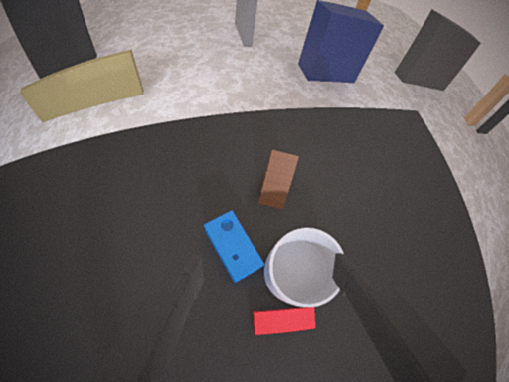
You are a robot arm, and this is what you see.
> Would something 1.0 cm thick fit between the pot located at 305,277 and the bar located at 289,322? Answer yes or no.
no
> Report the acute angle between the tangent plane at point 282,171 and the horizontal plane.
51°
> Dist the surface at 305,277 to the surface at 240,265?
10.7 cm
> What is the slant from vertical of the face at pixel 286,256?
90°
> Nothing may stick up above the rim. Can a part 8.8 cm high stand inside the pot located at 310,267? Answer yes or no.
no
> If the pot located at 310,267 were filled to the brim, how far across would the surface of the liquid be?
9.8 cm
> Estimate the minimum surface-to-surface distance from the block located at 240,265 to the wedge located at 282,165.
5.2 cm
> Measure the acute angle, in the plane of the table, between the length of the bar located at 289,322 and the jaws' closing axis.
2°
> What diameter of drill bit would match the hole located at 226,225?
1.7 cm
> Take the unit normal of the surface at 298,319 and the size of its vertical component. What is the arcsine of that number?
90°
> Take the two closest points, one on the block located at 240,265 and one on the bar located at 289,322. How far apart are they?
5.1 cm
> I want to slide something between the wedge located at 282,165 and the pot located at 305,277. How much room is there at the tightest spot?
5.3 cm
